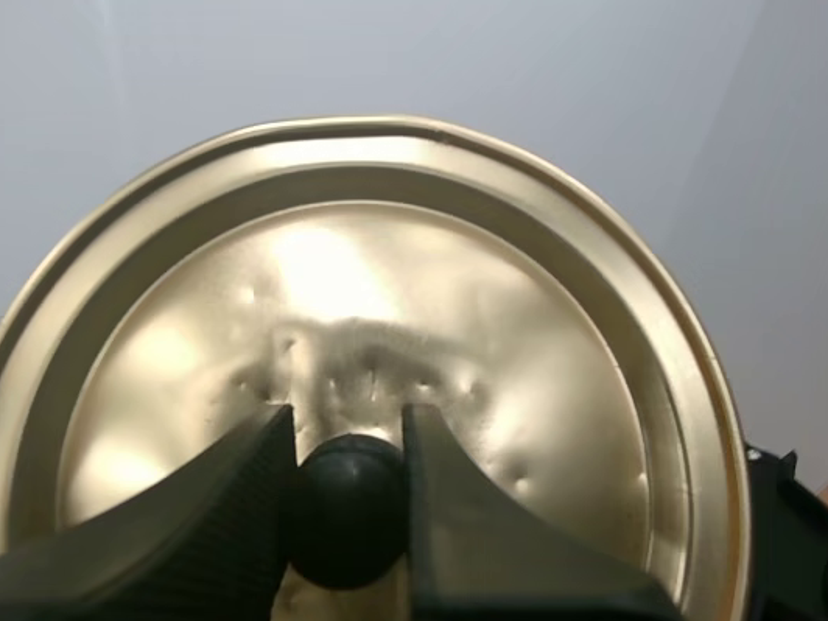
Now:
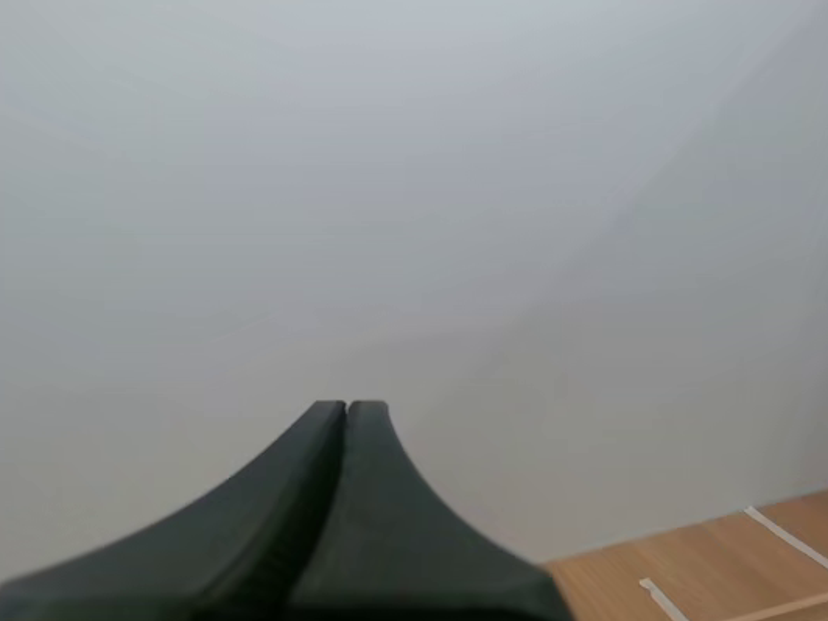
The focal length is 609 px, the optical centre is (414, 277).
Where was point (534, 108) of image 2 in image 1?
hidden
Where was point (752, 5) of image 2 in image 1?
[711, 11]
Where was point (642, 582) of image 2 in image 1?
hidden
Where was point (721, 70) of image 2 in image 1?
[702, 92]
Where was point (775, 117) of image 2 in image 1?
[768, 108]
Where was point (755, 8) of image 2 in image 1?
[715, 12]
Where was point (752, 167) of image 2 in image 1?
[762, 167]
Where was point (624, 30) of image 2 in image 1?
[597, 104]
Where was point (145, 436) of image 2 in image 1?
out of view
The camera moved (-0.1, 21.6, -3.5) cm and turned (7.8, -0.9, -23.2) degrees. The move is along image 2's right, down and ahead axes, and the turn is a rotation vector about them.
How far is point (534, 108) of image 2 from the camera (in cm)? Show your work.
Same point in image 1: hidden, so can't triangulate
Estimated depth ≈ 52.5 cm
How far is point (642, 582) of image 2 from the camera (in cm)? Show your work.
Same point in image 1: hidden, so can't triangulate
Estimated depth ≈ 55.7 cm
